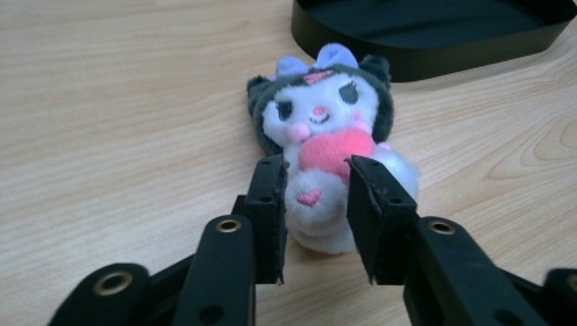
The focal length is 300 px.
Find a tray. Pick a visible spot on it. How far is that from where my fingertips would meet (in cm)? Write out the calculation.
Where the fingertips would meet: pixel (313, 182), depth: about 11.4 cm
Tray: pixel (436, 52), depth: about 21.8 cm
Ahead = object depth - fingertip depth = 21.8 - 11.4 = 10.4 cm
Right of the fingertips: about 10.0 cm
Down from the fingertips: about -9.0 cm
Distance = sqrt(ahead^2 + right^2 + down^2) = sqrt(10.4^2 + 10.0^2 + (-9.0)^2) = 17.0 cm
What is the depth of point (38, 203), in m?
0.145
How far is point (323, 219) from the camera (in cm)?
10.5
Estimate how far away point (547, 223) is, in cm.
16.2
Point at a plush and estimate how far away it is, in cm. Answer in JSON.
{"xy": [327, 156], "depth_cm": 11.5}
